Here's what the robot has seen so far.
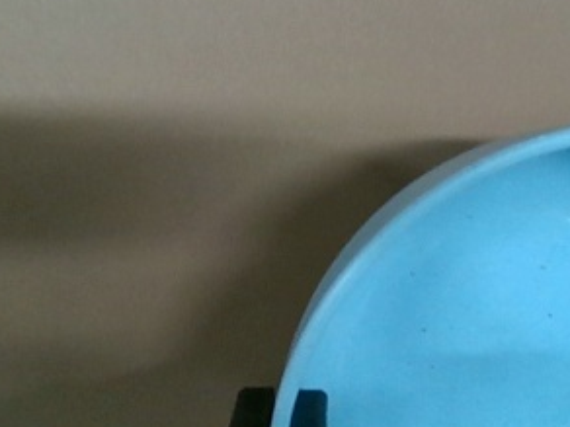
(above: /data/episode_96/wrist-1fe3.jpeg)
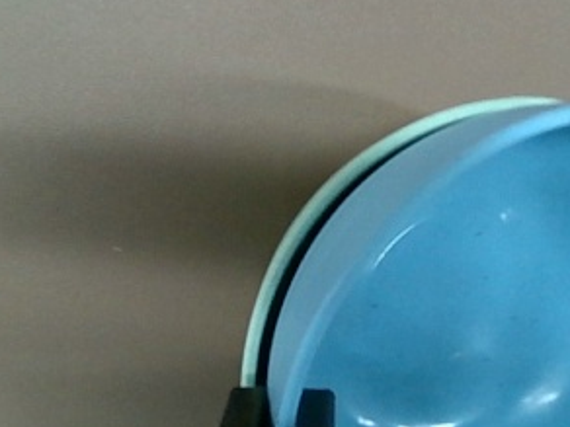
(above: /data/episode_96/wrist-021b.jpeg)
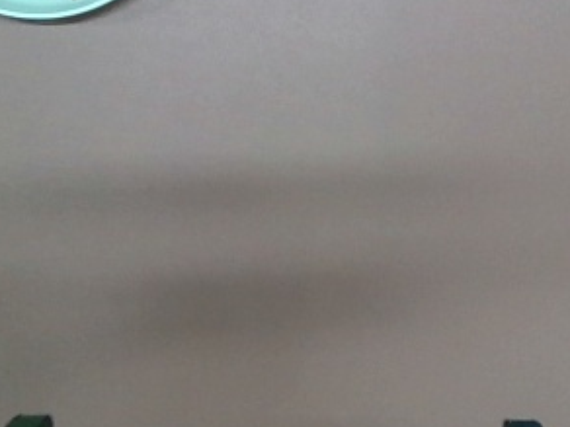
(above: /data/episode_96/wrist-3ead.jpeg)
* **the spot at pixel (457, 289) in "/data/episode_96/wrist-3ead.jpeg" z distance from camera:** 57.9 centimeters.
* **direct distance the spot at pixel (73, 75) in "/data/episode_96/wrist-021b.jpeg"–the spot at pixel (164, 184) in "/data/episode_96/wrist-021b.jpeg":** 4.0 centimeters.
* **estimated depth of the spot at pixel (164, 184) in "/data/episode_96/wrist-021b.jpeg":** 22.0 centimeters.
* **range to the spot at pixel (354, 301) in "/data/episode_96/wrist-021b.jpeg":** 19.5 centimeters.
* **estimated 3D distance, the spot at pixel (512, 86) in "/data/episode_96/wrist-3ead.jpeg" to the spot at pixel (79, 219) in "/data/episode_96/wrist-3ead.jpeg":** 33.0 centimeters.
